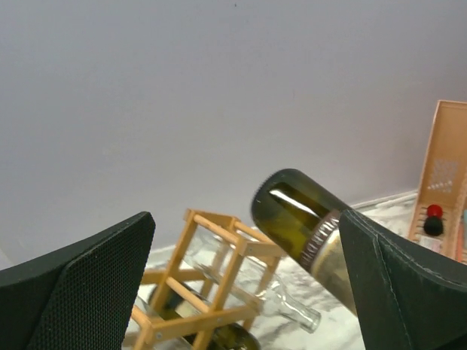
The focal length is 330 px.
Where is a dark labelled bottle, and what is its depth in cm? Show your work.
Position in the image: (295, 208)
Endpoints: (297, 261), (348, 205)
Size in the image = sqrt((348 - 297)^2 + (261 - 205)^2) = 76 px
True size: about 6.9 cm
Depth = focal length * true size / size in the image = 330 * 6.9 / 76 = 30.0 cm
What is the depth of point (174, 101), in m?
0.602
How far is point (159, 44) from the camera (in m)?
0.541
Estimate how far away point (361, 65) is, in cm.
64.8
